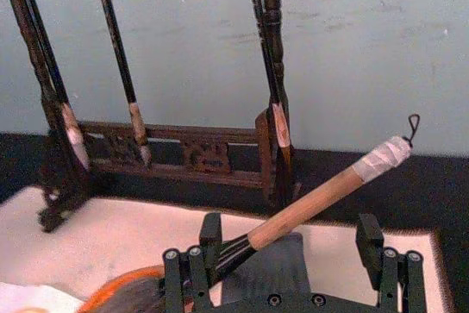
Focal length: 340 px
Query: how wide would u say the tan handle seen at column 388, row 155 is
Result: 13 mm.
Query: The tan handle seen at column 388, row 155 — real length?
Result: 115 mm.
